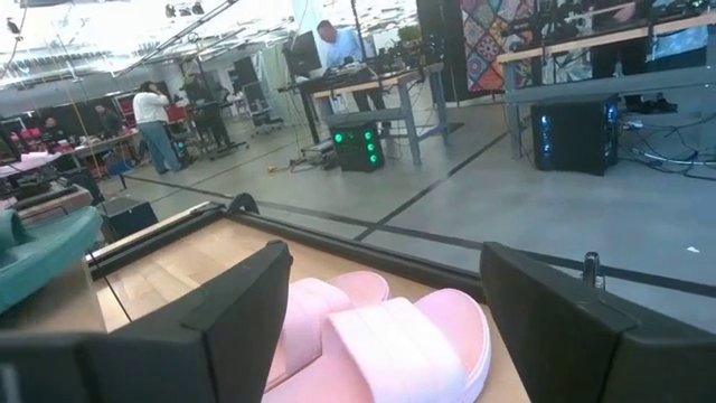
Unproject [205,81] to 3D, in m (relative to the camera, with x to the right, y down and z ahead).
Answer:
(-1.990, -1.607, 4.832)

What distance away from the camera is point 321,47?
3.56m

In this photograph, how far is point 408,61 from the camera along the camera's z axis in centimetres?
323.6

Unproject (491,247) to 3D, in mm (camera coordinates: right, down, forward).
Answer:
(38, 13, 99)

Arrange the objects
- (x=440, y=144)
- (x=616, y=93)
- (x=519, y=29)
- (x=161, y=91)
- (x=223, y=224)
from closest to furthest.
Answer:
(x=223, y=224)
(x=616, y=93)
(x=519, y=29)
(x=440, y=144)
(x=161, y=91)

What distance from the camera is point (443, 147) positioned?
3754mm

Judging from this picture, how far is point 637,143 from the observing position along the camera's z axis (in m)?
2.58

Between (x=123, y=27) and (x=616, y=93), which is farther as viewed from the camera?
(x=123, y=27)

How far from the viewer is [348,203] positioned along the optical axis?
2982 mm

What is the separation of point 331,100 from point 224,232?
3046 millimetres

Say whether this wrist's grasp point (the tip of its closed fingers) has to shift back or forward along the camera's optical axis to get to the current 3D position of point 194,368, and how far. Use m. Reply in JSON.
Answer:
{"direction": "back", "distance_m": 0.055}

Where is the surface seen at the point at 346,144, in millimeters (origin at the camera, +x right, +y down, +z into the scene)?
(-76, -550, 3552)

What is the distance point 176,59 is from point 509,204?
14.570ft

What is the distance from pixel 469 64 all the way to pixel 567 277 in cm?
632.4

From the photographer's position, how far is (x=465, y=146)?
363.2 cm

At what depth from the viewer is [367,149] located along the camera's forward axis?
3.42 m

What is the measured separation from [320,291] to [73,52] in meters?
5.36

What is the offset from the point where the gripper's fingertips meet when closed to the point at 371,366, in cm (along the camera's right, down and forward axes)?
(0.1, 8.9, 12.5)

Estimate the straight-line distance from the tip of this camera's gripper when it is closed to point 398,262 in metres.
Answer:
0.32

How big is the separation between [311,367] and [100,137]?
529.4 cm

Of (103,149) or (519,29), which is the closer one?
(519,29)

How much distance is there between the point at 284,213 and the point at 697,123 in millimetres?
2994

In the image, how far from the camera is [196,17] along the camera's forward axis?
460.1cm

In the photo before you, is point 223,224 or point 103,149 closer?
point 223,224

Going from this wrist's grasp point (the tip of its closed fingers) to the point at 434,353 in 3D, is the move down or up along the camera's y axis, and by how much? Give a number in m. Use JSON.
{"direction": "down", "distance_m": 0.085}

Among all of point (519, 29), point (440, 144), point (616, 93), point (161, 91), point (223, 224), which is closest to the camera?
point (223, 224)

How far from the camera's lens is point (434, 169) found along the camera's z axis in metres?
3.23
